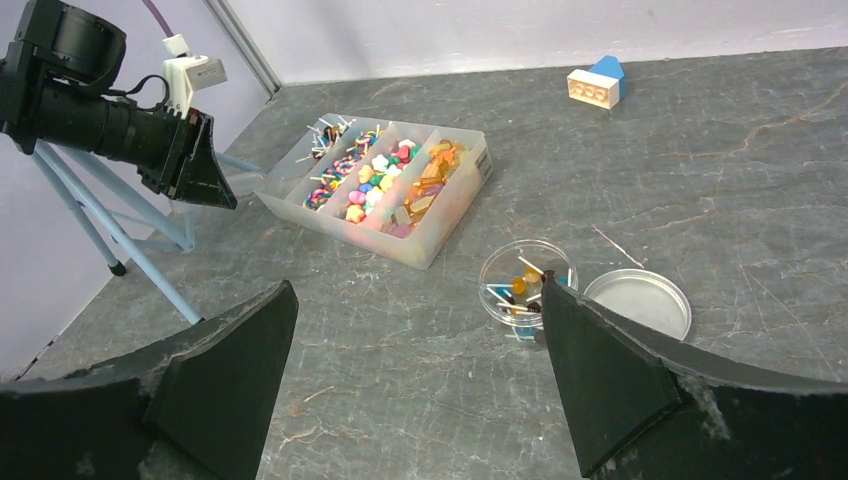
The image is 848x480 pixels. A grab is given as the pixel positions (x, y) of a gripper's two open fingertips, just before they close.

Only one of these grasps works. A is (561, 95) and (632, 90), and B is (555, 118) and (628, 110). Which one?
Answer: A

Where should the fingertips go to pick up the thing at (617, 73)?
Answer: [[561, 93], [631, 82]]

